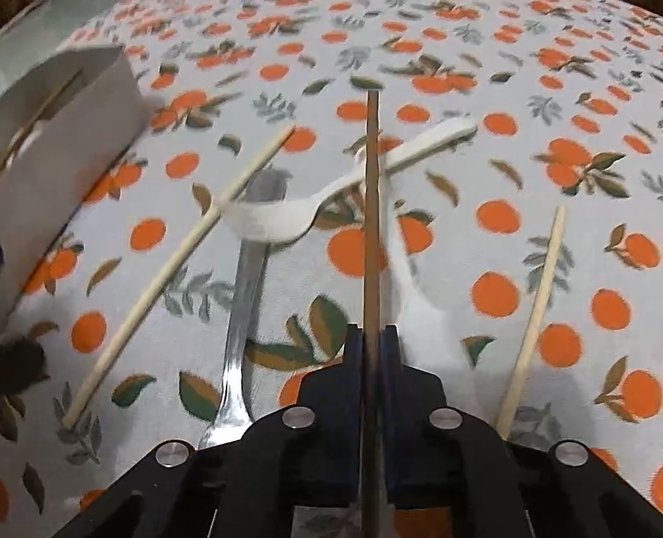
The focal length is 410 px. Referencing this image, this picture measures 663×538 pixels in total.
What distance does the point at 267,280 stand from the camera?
16.8 centimetres

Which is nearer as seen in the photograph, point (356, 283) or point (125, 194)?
point (356, 283)

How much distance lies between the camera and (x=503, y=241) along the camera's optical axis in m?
0.168

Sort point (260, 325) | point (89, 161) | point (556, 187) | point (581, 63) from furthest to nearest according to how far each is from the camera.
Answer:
point (581, 63) → point (89, 161) → point (556, 187) → point (260, 325)

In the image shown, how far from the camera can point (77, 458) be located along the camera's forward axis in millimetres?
129

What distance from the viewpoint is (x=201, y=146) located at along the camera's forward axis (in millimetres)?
222

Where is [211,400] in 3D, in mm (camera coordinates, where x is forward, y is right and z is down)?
(142, -46, 49)

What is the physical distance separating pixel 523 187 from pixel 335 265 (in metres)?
0.104

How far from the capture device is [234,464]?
68 millimetres

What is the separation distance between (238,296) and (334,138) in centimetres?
10.5

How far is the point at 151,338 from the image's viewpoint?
0.157 m

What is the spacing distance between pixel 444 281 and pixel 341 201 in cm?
6.3

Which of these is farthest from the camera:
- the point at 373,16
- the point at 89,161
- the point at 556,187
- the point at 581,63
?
the point at 373,16

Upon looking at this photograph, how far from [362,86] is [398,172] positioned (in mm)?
85

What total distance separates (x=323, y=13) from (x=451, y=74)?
6.22 inches

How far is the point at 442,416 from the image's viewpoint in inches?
3.17

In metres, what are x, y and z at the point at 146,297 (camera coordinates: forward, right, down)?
(0.168, -0.083, 0.014)

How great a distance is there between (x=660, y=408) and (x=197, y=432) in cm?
18.1

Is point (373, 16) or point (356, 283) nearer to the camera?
point (356, 283)

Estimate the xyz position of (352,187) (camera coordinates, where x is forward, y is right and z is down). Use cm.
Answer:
(19.1, 1.0, -3.9)

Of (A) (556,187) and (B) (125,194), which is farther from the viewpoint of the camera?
(B) (125,194)

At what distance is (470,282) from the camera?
15.9 cm

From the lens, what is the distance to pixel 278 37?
0.978ft
